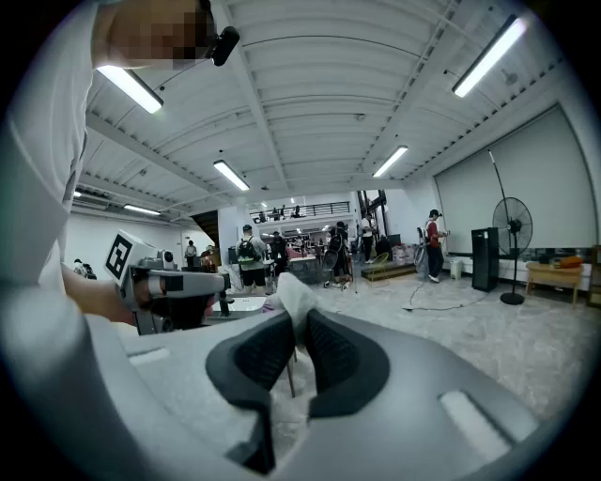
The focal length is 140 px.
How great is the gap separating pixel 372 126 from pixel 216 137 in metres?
2.495

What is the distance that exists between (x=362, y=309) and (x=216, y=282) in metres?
2.475

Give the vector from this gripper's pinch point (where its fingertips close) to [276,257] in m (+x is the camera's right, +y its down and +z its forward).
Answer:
(-0.771, 0.501, 4.252)

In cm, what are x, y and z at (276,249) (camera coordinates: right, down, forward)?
(-77.9, 29.0, 437.4)

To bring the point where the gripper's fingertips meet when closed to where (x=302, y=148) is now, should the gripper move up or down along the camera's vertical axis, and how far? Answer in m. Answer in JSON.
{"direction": "up", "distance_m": 1.769}

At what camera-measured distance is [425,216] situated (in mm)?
3399

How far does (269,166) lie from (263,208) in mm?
3496

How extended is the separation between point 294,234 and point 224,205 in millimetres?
3330

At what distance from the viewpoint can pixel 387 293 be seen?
2491 mm

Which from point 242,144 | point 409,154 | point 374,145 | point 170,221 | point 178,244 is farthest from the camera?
point 178,244

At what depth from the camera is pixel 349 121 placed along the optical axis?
173.2 centimetres

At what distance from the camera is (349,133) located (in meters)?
2.019

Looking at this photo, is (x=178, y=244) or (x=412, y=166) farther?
(x=178, y=244)

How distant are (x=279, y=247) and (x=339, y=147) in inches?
124.26

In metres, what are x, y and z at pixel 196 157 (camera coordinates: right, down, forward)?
(-1.912, -1.514, 2.018)

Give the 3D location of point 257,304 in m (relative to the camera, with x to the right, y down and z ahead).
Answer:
(-0.347, 0.515, 1.042)

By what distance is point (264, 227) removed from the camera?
20.701ft

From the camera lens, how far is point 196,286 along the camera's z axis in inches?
5.67

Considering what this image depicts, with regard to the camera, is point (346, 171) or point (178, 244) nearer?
point (346, 171)

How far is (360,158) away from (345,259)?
7.874 feet

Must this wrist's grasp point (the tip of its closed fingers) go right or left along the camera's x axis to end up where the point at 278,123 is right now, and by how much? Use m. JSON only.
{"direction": "left", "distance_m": 0.327}

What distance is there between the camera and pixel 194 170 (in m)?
2.381

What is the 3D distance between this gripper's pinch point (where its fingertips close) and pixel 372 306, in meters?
2.575

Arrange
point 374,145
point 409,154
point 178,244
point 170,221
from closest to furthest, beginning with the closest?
point 374,145 → point 409,154 → point 170,221 → point 178,244

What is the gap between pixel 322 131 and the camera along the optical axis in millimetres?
1971

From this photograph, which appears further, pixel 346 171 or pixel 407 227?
pixel 407 227

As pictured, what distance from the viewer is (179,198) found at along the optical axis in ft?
11.133
